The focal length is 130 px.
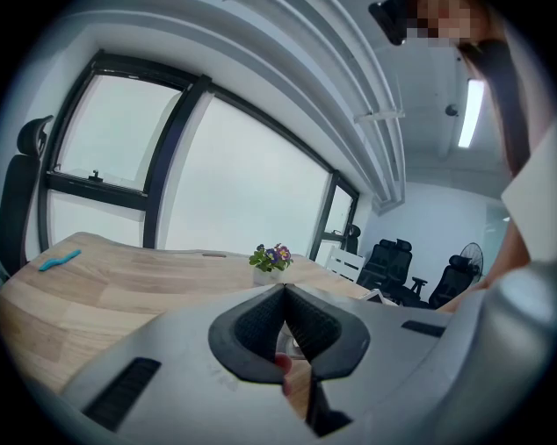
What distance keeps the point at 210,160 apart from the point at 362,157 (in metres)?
1.705

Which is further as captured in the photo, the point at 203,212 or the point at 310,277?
the point at 203,212

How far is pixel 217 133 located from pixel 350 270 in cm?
159.1

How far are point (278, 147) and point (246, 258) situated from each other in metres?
0.987

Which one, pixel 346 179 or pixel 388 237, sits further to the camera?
pixel 388 237

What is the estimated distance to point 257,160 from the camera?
3.380 feet

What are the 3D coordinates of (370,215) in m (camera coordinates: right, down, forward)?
(1.575, -0.119, 2.006)

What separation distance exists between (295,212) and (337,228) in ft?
3.311

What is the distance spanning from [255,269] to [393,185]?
250.3cm

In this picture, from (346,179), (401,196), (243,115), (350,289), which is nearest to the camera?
(350,289)

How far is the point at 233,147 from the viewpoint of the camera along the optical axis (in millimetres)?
889

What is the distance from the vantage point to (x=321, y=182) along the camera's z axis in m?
1.570

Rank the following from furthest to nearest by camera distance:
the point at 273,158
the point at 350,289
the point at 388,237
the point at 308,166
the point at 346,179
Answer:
the point at 388,237 → the point at 346,179 → the point at 308,166 → the point at 273,158 → the point at 350,289

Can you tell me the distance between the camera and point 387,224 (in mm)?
2430

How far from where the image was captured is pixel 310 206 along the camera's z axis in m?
1.537

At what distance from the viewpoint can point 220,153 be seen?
84.7cm

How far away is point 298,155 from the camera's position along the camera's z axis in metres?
1.263

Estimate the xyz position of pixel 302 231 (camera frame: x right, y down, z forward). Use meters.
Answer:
(0.287, 0.105, 1.558)

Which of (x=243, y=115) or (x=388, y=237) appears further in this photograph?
(x=388, y=237)

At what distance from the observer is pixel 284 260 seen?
0.543m

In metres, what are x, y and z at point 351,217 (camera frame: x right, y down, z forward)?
(1.298, -0.092, 2.168)

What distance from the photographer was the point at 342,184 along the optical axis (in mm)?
1750

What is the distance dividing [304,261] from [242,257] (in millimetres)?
456
